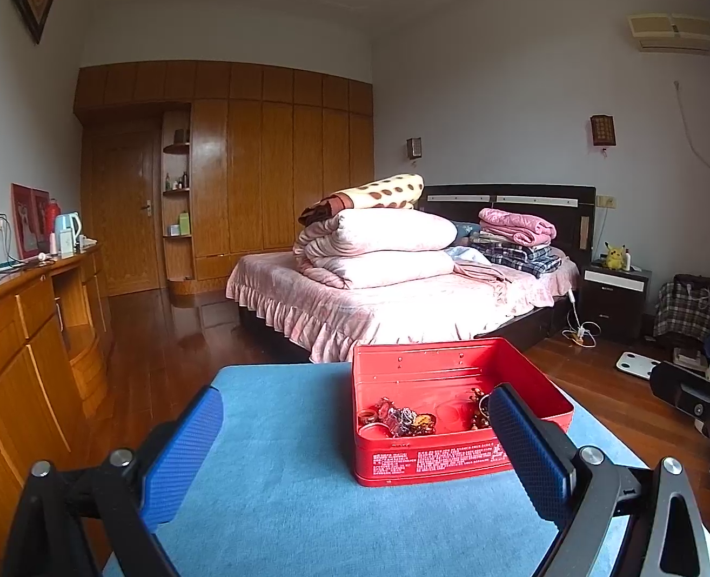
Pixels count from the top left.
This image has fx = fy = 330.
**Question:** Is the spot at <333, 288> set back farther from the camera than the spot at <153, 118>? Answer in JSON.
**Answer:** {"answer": false}

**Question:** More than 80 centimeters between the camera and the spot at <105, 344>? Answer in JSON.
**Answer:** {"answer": true}

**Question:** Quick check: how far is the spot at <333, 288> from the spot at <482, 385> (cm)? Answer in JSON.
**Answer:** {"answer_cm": 89}

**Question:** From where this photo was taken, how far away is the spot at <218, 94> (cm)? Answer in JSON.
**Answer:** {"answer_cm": 283}

